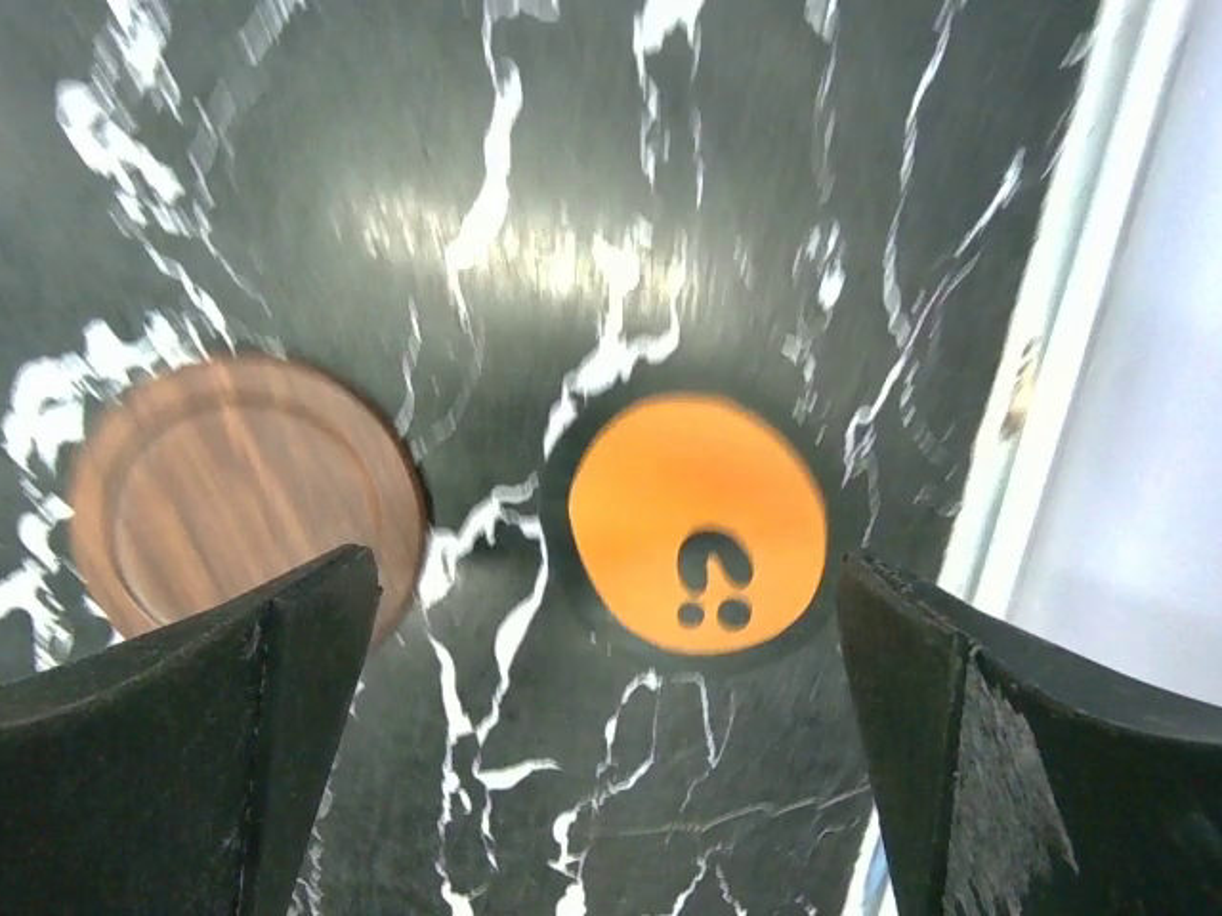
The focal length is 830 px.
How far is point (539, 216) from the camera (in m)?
0.215
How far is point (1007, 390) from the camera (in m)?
0.233
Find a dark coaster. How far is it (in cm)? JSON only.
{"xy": [245, 468], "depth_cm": 21.3}
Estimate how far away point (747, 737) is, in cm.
24.2
